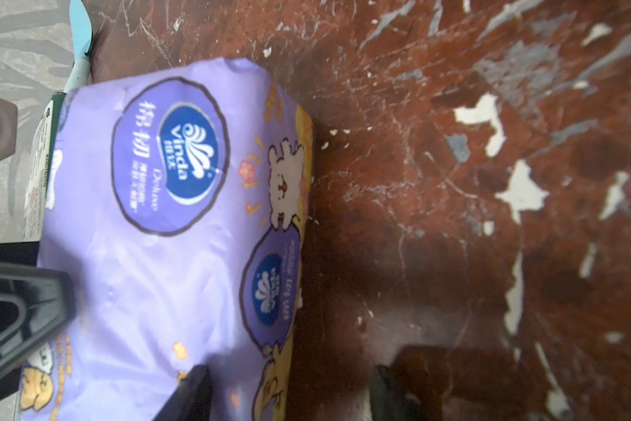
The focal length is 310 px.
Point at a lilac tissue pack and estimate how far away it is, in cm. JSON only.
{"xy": [175, 214], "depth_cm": 9.7}
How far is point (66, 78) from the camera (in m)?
0.56
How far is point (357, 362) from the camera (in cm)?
10.6
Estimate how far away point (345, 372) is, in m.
0.11
